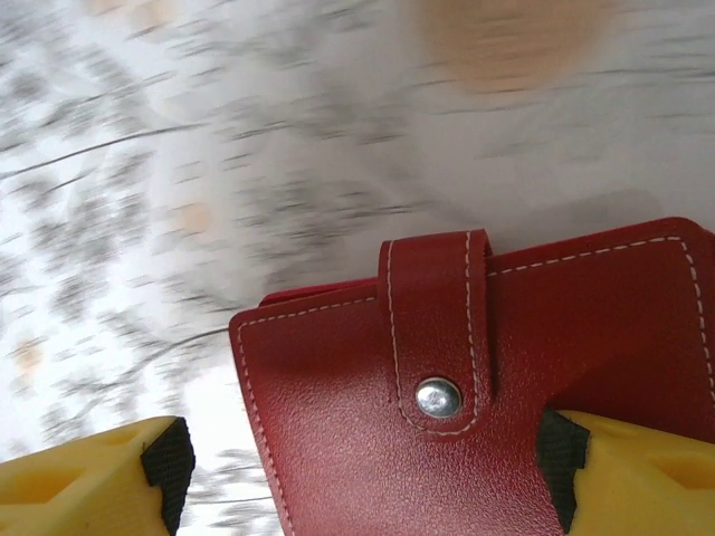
(1) What's the depth of the surface at [559, 298] in this frame? Round it. Use a full sentence.
Solution: Relative to the camera, the surface at [559, 298] sits at a depth of 8 centimeters.
(2) How far is the surface at [30, 170] from me, looking through this camera? Round it. Use a full sentence.
Solution: The camera is separated from the surface at [30, 170] by 14 centimeters.
(3) Which is farther away in this picture, the surface at [120, 295] or the surface at [683, 226]? Use a full sentence.
Solution: Between the surface at [120, 295] and the surface at [683, 226], the more distant from the lens is the surface at [120, 295].
(4) distance camera the surface at [682, 98]
Round it. Use a full sentence.
Solution: The depth at the surface at [682, 98] is 8 centimeters.
(5) Taking depth into account, what's the distance between the surface at [120, 295] and the surface at [559, 298]? Round it. Use a full sentence.
Solution: The segment joining the surface at [120, 295] and the surface at [559, 298] has a length of 13 centimeters.
